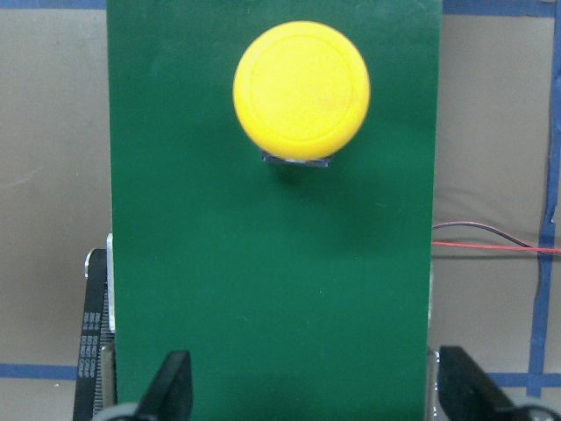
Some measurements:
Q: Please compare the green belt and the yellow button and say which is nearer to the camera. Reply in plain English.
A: Pretty sure it's the yellow button.
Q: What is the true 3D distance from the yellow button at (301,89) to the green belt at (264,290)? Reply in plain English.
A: roughly 99 mm
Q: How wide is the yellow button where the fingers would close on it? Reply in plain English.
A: That'd be about 44 mm.
